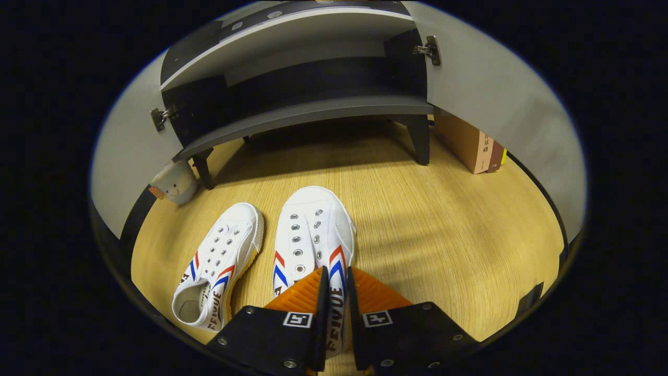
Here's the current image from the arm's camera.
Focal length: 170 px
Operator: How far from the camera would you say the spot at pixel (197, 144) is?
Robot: around 205 millimeters
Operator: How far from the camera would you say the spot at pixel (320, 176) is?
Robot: around 274 millimeters
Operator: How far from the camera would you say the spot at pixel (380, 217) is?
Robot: around 200 millimeters
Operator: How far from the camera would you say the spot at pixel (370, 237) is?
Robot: around 182 millimeters
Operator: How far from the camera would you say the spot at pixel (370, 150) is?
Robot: around 309 millimeters
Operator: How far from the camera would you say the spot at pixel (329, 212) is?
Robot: around 166 millimeters
